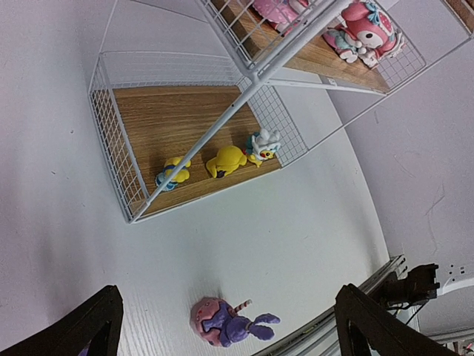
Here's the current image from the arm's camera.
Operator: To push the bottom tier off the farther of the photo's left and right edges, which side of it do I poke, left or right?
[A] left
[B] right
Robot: A
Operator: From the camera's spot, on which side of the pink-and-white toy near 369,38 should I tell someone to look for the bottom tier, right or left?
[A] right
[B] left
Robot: B
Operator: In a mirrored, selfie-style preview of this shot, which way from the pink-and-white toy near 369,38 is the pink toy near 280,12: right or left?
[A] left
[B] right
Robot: B
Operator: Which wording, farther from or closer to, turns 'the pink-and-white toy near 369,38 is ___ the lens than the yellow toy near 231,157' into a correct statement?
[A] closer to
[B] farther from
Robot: A
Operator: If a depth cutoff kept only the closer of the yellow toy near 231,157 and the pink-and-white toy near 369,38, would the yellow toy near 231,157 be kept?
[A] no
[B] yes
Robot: A
